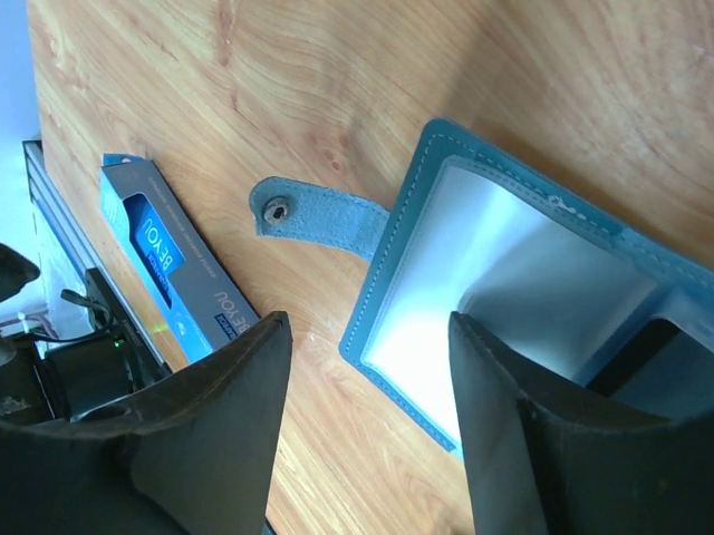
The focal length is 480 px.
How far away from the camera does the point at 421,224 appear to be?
0.466 ft

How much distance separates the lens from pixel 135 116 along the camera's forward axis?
1.058 feet

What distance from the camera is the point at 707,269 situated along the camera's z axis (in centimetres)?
10.5

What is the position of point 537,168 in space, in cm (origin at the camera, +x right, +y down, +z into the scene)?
(5.0, -2.8, 13.2)

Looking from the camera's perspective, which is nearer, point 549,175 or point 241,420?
point 241,420

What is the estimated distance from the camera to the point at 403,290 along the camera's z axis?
0.155 meters

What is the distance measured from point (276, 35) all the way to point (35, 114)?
1.628 ft

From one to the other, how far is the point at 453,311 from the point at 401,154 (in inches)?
2.33

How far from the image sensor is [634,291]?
10.9 cm

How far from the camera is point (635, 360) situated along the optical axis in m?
0.112

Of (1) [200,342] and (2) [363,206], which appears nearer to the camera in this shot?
(2) [363,206]

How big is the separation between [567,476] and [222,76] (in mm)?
231

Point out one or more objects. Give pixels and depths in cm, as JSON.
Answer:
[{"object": "dark credit card", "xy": [639, 354], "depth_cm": 11.1}]

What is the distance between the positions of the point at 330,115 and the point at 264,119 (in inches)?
1.78

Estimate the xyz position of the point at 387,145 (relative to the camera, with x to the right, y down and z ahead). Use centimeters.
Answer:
(1.1, -4.3, 16.9)

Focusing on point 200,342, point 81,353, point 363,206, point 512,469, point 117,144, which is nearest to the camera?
point 512,469

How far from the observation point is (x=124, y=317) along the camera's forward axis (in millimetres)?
448

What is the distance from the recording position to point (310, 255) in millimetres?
220
